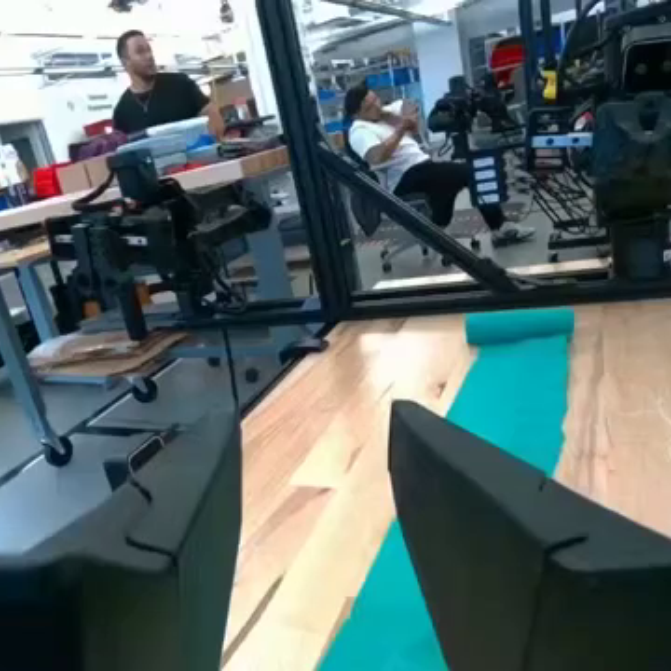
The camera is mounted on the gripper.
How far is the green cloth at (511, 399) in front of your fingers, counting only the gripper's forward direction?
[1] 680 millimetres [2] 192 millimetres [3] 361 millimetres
[3] 361 millimetres

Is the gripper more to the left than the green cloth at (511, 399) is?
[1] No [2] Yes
[2] Yes

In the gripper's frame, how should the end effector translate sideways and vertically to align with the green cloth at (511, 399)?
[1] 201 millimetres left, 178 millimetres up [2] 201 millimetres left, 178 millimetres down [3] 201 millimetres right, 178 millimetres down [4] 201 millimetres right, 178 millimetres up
[3] 201 millimetres right, 178 millimetres down

